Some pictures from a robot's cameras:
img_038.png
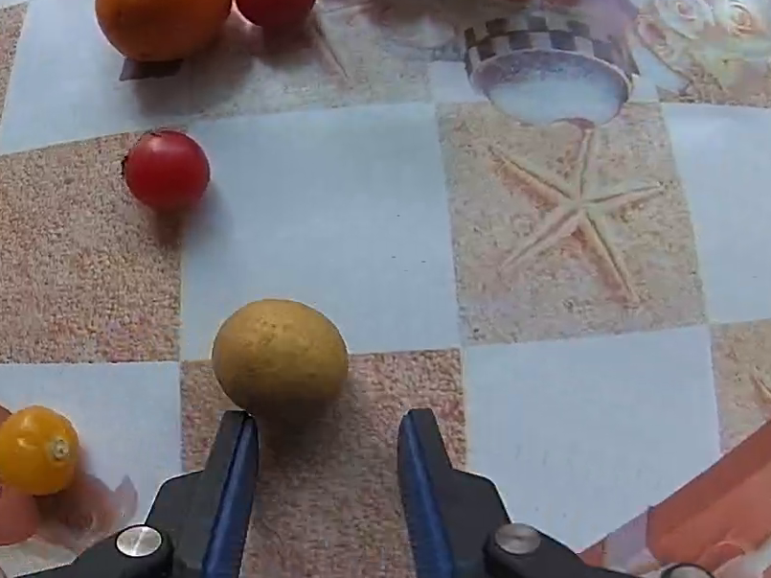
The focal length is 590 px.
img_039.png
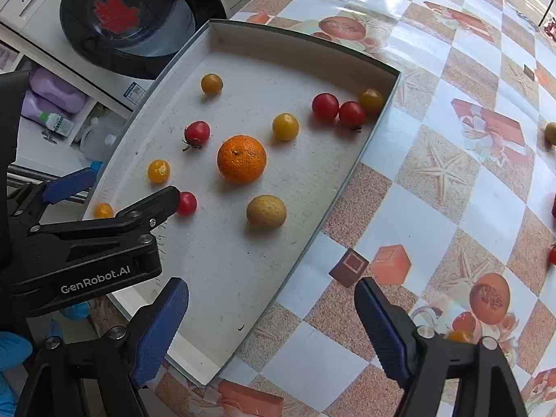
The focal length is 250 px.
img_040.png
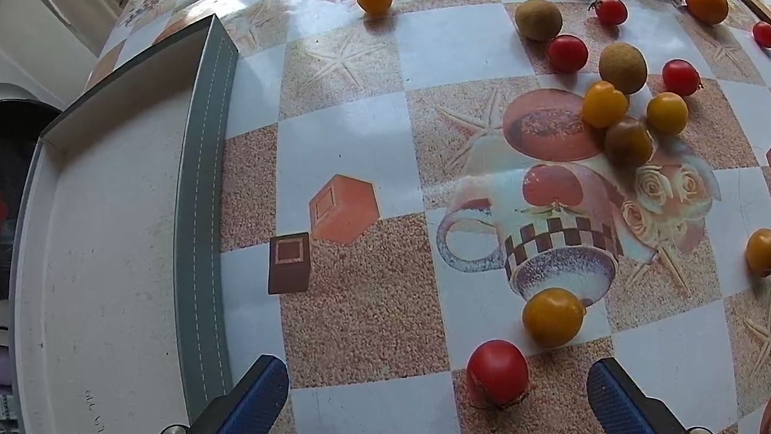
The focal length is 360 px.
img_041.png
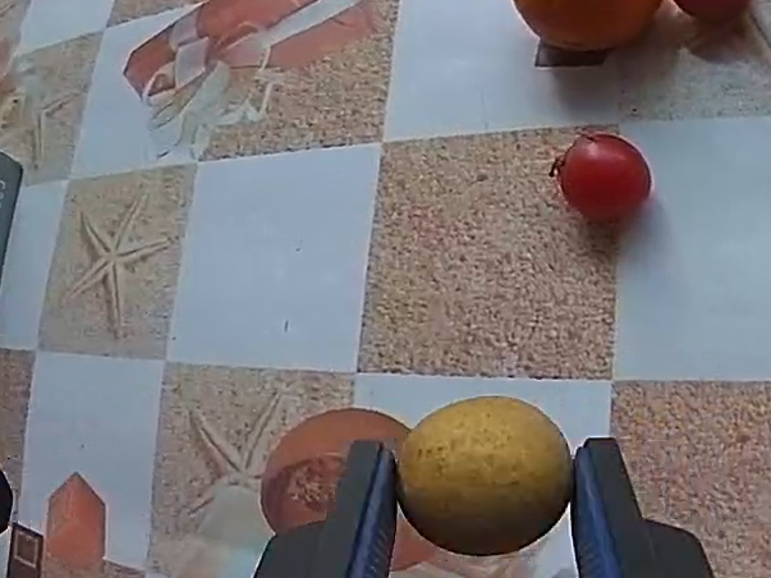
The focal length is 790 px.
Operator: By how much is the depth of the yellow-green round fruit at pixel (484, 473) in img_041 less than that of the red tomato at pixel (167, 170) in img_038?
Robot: 0.9 inches
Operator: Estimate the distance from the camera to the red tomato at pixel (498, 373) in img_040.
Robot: 4.4 inches
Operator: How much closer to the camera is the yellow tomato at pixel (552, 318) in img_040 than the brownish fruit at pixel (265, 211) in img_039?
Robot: 2.2 inches
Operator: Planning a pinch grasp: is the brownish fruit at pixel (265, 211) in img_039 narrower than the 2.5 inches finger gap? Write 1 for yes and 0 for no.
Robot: 1
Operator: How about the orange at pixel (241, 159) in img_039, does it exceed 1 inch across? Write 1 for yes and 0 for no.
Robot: 1
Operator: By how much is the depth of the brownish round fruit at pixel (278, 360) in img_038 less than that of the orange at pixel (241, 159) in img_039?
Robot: 2.3 inches
